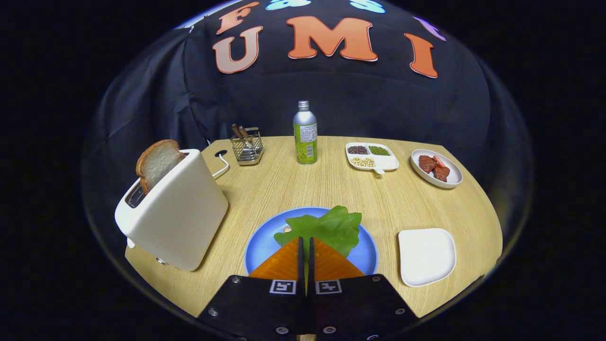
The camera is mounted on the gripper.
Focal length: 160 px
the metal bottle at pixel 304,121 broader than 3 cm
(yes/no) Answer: Yes
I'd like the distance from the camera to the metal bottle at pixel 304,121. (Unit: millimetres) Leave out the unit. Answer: 368
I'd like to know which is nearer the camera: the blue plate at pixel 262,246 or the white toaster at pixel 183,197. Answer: white toaster
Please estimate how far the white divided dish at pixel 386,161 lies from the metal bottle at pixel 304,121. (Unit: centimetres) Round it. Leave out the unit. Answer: 27
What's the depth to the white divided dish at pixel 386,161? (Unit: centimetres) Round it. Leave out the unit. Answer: 42
